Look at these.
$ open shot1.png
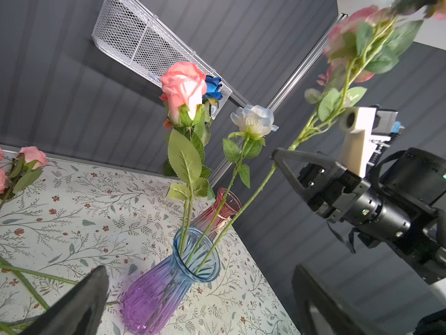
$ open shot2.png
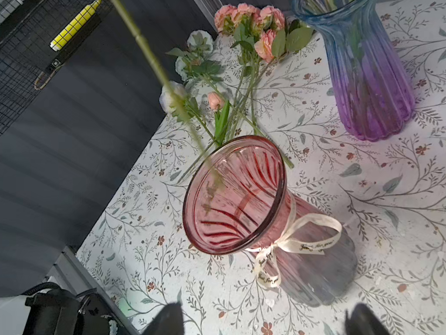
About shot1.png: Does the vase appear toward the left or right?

left

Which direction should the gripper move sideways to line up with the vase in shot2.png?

right

